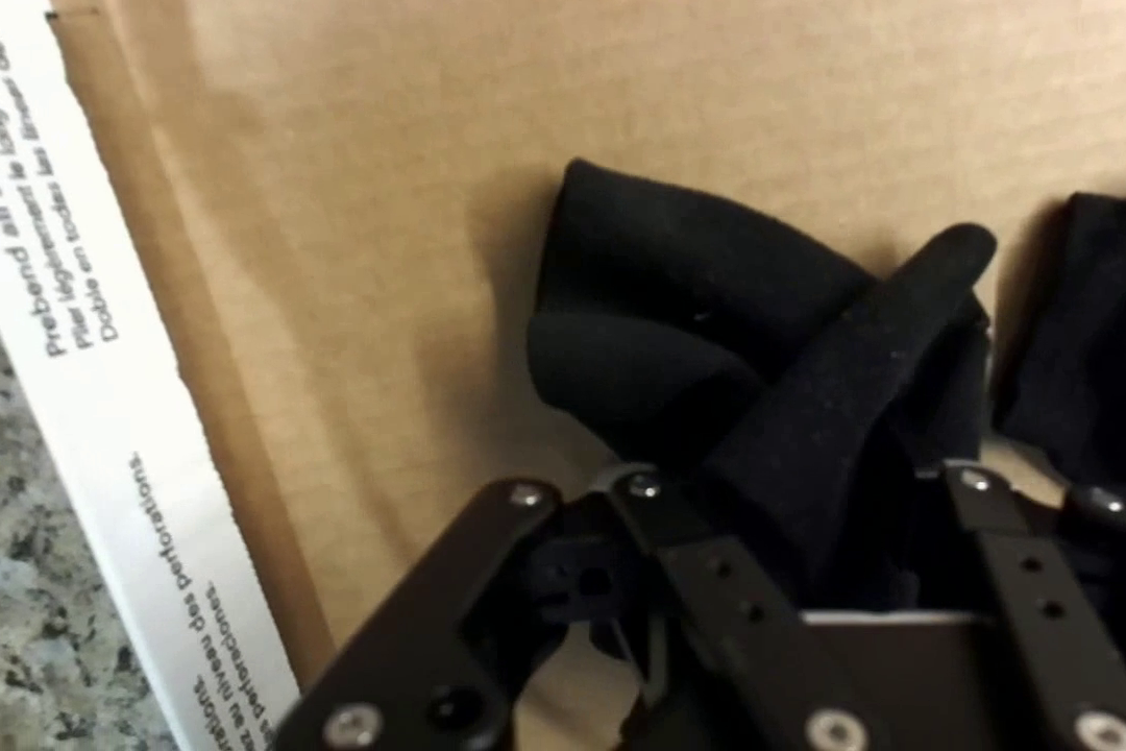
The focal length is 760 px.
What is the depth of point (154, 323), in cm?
15.6
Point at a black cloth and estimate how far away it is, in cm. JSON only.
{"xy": [672, 267], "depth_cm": 14.9}
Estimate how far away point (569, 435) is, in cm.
17.4
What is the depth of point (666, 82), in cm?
15.7
